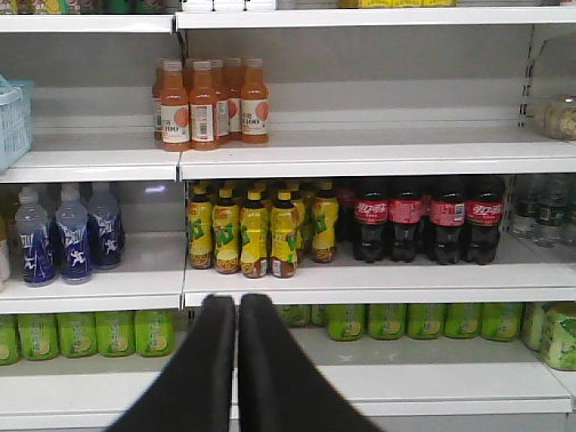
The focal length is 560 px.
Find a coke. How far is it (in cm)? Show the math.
Location: (370, 196)
Edge pixels: (355, 219), (387, 220)
Size in pixels = sqrt((387 - 355)^2 + (220 - 219)^2) = 32 px
Physical size ≈ 7.5 cm
Distance from the camera = focal length * physical size / size in pixels = 560 * 7.5 / 32 = 131.2 cm
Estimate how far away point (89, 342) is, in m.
1.454
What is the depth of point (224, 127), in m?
1.327
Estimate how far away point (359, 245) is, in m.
1.375
